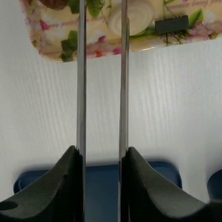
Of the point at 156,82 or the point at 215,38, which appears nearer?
the point at 215,38

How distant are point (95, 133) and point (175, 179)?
9.8cm

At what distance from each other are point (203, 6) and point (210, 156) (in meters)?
0.144

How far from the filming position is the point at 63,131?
279 mm

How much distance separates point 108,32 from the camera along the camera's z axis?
0.773 ft

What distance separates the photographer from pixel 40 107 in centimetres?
27.0

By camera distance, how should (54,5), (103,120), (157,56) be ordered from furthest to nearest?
(103,120), (157,56), (54,5)

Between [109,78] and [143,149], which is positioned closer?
[109,78]

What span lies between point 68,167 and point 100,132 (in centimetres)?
16.8

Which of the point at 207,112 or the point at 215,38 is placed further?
the point at 207,112

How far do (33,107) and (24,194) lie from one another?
197mm

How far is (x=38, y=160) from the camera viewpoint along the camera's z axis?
296 mm

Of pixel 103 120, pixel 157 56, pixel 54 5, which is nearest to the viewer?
pixel 54 5

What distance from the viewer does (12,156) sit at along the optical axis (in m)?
0.296

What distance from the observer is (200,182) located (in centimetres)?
29.2

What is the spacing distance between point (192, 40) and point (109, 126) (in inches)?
4.36

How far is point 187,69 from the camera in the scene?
0.246 meters

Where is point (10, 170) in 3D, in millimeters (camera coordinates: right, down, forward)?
(-113, 66, 303)

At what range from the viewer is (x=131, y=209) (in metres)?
0.100

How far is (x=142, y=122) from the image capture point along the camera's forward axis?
269 mm

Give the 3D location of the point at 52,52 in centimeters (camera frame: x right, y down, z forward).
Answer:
(-5.0, -5.0, 23.8)

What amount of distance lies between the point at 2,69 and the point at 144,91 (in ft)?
0.444

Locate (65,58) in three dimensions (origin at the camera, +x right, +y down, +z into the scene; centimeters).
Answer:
(-3.8, -4.4, 23.4)
